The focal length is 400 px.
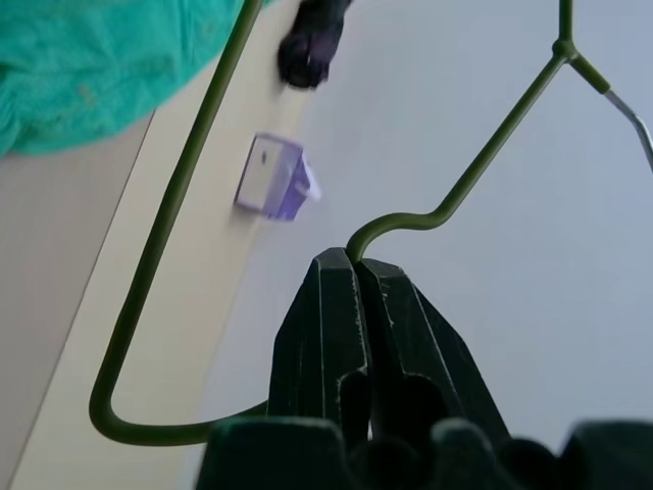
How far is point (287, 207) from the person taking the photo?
51.7 cm

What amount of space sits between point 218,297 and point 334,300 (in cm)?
49.8

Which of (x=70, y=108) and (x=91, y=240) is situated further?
(x=91, y=240)

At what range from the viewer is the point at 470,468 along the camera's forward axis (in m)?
0.05

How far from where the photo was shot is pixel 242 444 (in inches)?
1.82

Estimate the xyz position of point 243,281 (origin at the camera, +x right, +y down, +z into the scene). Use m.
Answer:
(-0.125, 0.060, 0.624)

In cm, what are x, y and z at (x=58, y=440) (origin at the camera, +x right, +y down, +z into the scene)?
(-17.9, 13.3, 26.7)

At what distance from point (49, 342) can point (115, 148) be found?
0.392 feet

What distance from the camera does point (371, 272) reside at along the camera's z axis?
79 mm

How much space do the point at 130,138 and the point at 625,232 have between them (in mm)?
664

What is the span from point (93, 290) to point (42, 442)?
0.10 metres

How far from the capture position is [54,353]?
23.9 cm

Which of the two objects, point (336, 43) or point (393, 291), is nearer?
point (393, 291)

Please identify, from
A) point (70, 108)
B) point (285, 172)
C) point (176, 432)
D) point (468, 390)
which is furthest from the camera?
point (285, 172)

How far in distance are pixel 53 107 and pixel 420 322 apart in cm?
18.5

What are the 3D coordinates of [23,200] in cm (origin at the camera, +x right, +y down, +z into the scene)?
(-13.8, -1.9, 18.3)

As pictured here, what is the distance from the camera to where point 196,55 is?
282 mm

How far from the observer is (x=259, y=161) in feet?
1.60

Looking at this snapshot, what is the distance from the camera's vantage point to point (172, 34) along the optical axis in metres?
0.24

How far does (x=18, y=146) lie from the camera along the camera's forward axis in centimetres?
17.1

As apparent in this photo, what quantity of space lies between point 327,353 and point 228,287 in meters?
0.54

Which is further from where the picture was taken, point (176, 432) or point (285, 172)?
point (285, 172)

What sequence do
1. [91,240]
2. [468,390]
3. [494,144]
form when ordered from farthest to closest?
[91,240] > [494,144] > [468,390]
